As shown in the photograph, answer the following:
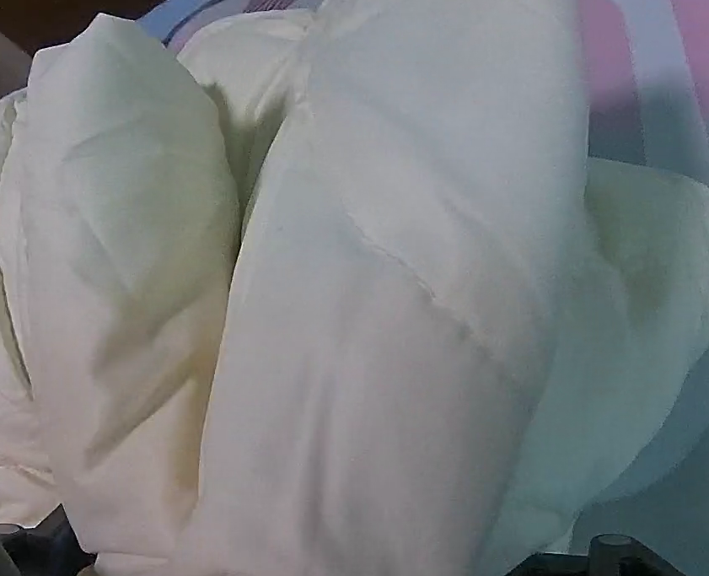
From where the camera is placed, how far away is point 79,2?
1.926 m

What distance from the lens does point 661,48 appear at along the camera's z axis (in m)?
0.179

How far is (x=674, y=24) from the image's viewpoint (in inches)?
7.10

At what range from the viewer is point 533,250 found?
70mm

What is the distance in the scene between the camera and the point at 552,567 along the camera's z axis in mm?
81

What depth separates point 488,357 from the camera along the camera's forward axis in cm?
6.7

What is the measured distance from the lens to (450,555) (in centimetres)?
6.6
